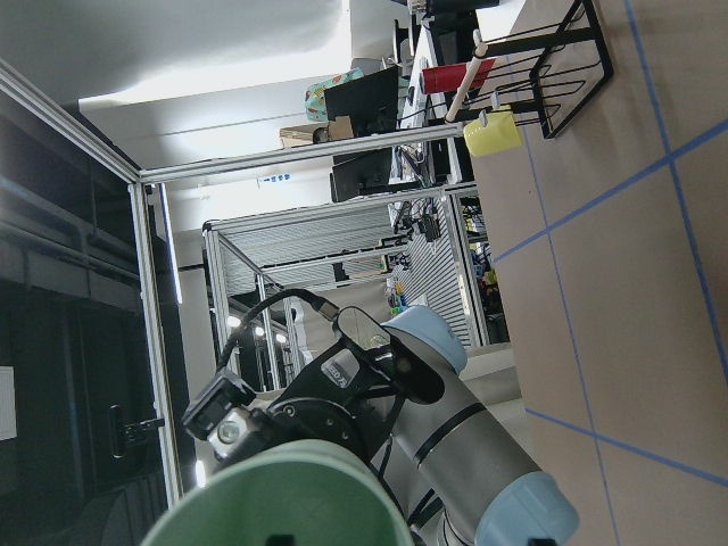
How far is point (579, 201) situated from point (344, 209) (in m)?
1.640

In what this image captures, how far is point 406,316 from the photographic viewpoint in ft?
1.921

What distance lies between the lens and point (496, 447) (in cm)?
45.0

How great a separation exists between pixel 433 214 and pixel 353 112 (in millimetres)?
587

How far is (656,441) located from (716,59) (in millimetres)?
536

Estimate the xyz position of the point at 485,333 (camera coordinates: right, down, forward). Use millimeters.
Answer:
(484, 251, 2099)

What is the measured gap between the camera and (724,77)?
53.4 centimetres

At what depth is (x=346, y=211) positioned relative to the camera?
2451mm

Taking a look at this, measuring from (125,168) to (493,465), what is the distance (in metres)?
1.249

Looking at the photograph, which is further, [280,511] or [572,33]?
[572,33]

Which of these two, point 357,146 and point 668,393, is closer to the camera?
point 668,393

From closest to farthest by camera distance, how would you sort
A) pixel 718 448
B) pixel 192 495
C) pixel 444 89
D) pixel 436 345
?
1. pixel 192 495
2. pixel 436 345
3. pixel 718 448
4. pixel 444 89

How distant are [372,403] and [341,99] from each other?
6.737 feet

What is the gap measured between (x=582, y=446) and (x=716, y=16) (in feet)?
2.680

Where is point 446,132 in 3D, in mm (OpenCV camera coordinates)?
(232, -391, 1480)

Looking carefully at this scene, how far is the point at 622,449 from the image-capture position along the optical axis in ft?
2.926

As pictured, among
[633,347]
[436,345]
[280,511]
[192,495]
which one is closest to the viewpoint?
[192,495]

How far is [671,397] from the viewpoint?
2.376 feet

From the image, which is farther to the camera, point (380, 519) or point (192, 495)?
point (380, 519)

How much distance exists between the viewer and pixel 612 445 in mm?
928

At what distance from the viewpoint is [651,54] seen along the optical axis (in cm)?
64.0

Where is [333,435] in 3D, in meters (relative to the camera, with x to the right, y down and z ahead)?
(-0.021, 0.115, 0.369)

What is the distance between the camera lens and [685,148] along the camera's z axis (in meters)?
0.609
